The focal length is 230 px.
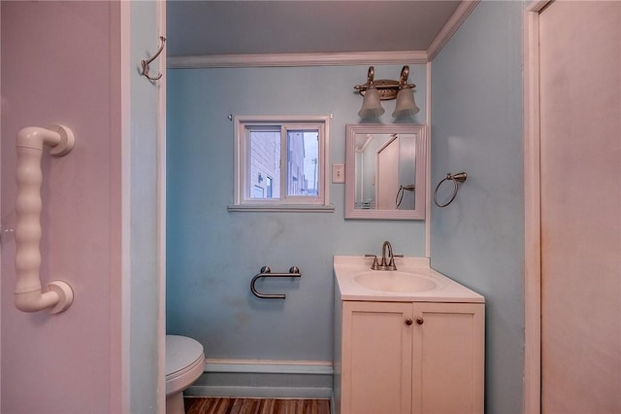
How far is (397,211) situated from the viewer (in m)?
1.51

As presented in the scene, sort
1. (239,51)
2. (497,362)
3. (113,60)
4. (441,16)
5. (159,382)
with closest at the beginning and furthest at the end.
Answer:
1. (113,60)
2. (159,382)
3. (497,362)
4. (441,16)
5. (239,51)

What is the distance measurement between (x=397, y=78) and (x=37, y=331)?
191 cm

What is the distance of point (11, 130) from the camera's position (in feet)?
1.82

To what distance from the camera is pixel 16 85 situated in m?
0.55

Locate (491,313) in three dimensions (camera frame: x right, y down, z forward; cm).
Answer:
(74, 43, 95)

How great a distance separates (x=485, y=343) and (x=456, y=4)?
5.16ft

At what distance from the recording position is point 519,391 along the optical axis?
82cm

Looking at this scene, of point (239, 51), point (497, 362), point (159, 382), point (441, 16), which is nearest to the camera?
point (159, 382)

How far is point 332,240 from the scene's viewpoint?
1.54 metres

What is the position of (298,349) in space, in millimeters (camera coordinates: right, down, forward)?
(-80, 932, 1528)

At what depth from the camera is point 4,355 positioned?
1.87 feet

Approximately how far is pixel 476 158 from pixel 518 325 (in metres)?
0.68

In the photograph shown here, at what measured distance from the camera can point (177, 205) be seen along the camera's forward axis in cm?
156

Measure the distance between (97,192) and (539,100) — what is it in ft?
4.30

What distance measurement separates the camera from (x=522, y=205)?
81 cm

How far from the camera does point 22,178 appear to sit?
17.9 inches

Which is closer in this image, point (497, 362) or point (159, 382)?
point (159, 382)

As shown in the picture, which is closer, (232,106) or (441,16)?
(441,16)

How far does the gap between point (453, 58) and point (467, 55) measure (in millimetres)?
127

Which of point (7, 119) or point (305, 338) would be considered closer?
point (7, 119)

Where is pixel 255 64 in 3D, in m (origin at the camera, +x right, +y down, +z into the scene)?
(-0.36, -0.93, 1.53)

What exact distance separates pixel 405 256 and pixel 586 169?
98cm
